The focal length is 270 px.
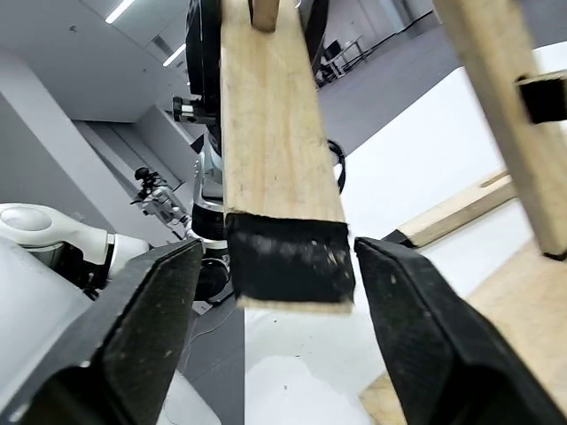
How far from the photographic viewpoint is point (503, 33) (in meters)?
0.139

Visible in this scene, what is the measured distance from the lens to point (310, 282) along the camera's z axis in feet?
0.295

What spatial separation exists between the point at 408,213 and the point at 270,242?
33.4cm

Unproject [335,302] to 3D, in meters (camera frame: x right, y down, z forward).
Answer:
(0.018, 0.024, 0.089)

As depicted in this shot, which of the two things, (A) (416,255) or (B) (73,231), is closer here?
(A) (416,255)

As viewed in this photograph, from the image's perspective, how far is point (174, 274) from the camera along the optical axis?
83mm

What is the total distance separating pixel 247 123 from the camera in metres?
0.107

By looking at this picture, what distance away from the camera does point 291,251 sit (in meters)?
0.093

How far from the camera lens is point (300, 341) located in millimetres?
329

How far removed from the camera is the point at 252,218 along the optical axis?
9.4 centimetres

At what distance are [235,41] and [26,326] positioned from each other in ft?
0.867

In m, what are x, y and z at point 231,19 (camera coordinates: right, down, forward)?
(-0.023, -0.097, 0.124)

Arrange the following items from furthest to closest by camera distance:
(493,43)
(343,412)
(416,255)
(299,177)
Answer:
(343,412)
(493,43)
(299,177)
(416,255)

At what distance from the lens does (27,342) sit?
0.210 metres

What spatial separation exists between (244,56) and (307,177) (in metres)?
0.063

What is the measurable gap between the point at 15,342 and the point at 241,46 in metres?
0.268

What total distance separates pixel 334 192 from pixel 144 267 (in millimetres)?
69

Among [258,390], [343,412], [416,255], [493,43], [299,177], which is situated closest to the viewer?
[416,255]

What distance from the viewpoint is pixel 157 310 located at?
0.069 m

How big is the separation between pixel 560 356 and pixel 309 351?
0.700 feet

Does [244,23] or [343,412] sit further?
[343,412]

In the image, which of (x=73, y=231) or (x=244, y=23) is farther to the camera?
(x=73, y=231)

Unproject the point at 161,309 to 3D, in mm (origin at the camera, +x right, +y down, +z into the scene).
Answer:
(-32, 21, 72)
